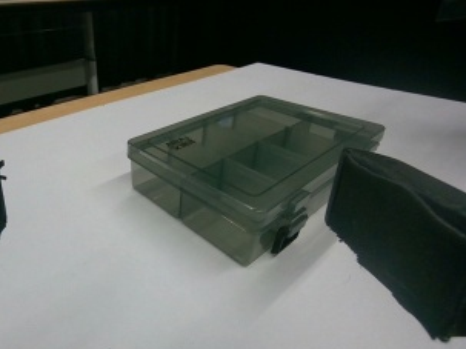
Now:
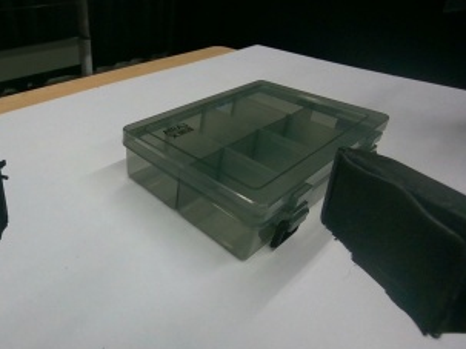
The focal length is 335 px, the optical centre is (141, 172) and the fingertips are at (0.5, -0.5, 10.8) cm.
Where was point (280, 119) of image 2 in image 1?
[279, 131]
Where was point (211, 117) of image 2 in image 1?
[212, 130]
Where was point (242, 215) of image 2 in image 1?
[243, 222]
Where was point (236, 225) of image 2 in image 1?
[238, 232]
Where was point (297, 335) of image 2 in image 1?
[299, 337]
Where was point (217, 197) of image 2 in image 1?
[219, 205]
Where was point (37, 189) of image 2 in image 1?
[45, 202]
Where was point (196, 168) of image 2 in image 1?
[198, 178]
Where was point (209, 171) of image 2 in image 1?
[211, 180]
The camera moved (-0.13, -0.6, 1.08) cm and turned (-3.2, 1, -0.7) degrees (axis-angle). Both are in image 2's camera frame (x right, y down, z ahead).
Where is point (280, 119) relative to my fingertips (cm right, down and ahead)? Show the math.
In image 1: (279, 131)
Lens distortion: small
Corrected for the turn = (279, 131) rotated by (3.2, -1, 0.7) degrees = (274, 114)
Disparity in x = 274 - 280 = -6 px, too small to triangulate
Estimated depth ≈ 30.5 cm
Right of the camera = (x - centre x) · depth / focal length = (280 - 141) · 30.5 / 335 = 12.7 cm
Down from the camera = (y - centre y) · depth / focal length = (119 - 172) · 30.5 / 335 = -4.8 cm
From the fingertips = (right, down, depth) - fingertips = (12.7, -4.8, 30.5) - (0.5, -0.5, 10.8) = (12.2, -4.3, 19.7) cm
Between the fingers? no
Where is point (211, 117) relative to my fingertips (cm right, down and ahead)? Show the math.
In image 1: (212, 130)
Lens distortion: small
Corrected for the turn = (212, 130) rotated by (3.2, -1, 0.7) degrees = (207, 112)
Disparity in y = 112 - 117 = -5 px, too small to triangulate
Estimated depth ≈ 32.0 cm
Right of the camera = (x - centre x) · depth / focal length = (211 - 141) · 32.0 / 335 = 6.7 cm
Down from the camera = (y - centre y) · depth / focal length = (117 - 172) · 32.0 / 335 = -5.3 cm
From the fingertips = (right, down, depth) - fingertips = (6.7, -5.3, 32.0) - (0.5, -0.5, 10.8) = (6.2, -4.8, 21.2) cm
Between the fingers? no
